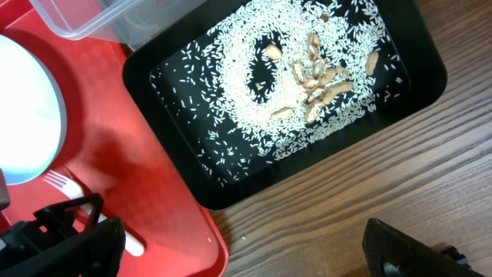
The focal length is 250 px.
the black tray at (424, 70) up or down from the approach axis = up
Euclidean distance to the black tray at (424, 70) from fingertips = 24.8 cm
